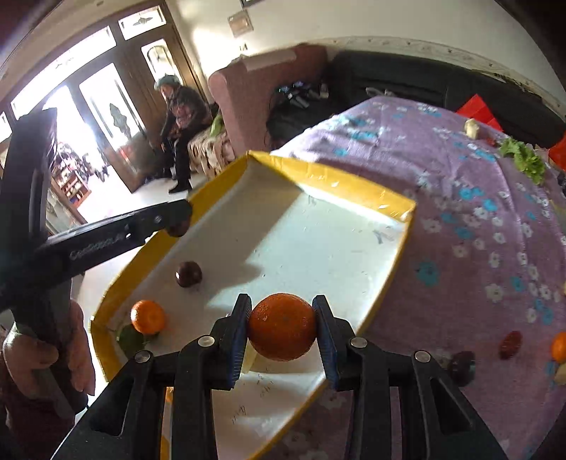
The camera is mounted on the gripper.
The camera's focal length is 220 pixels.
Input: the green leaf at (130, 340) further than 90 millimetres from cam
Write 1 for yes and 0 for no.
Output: 1
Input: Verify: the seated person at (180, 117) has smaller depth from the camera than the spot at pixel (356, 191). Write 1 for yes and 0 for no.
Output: 0
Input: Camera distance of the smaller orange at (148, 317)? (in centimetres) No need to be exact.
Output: 17
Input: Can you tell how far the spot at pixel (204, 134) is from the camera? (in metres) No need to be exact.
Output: 1.63
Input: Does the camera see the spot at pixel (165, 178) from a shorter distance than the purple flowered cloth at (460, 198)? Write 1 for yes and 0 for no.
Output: 0
